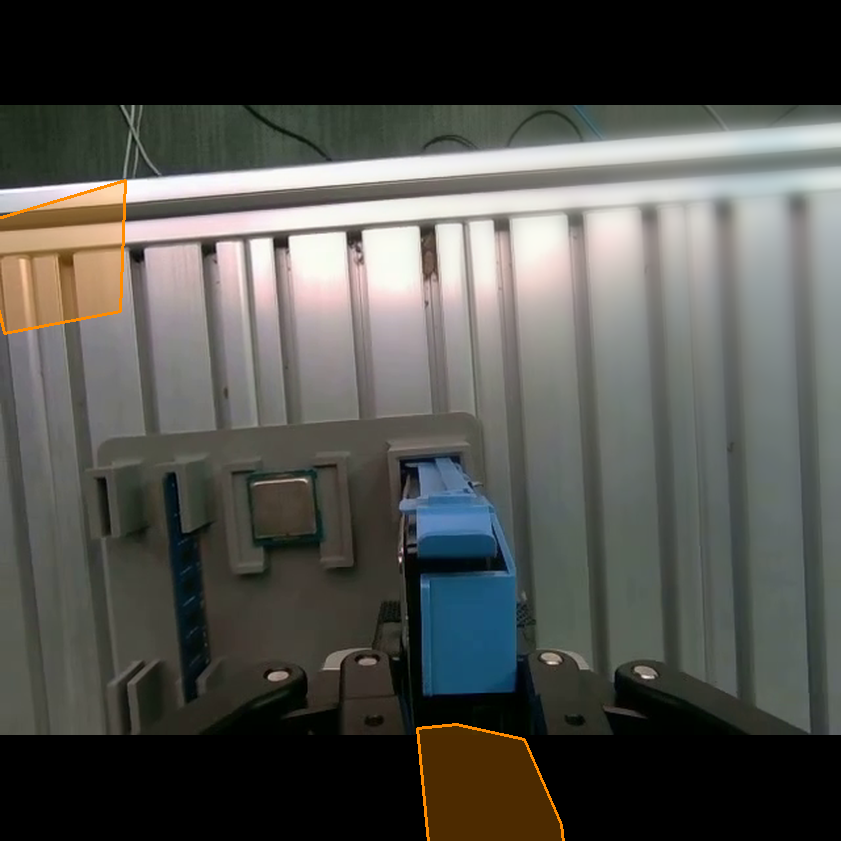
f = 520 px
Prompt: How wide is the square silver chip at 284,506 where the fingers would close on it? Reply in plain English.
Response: About 3.5 cm.

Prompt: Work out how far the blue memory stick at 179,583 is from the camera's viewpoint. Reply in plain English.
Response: Somewhere near 25.8 cm.

